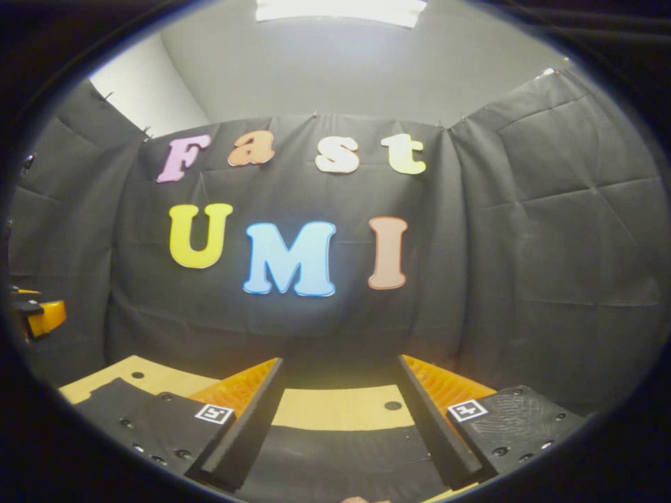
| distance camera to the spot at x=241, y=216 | 848 mm |
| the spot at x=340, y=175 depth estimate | 906 mm |
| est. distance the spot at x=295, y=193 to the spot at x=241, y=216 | 245 mm |
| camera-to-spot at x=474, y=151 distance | 872 mm |
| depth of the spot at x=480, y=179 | 850 mm |
